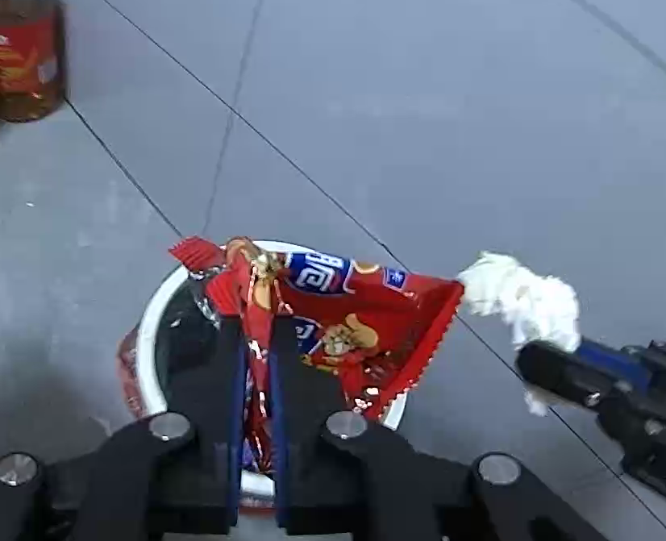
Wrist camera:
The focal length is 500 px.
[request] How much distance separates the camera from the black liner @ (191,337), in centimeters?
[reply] The black liner @ (191,337) sits about 47.9 cm away.
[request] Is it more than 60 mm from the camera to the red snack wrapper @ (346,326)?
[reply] yes
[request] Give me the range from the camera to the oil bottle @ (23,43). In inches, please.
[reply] The camera is 26.5 in from the oil bottle @ (23,43).
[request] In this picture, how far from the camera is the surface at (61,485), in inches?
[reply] 2.6 in or so.
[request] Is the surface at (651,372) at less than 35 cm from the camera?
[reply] yes
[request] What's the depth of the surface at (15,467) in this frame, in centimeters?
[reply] The depth is 6.4 cm.
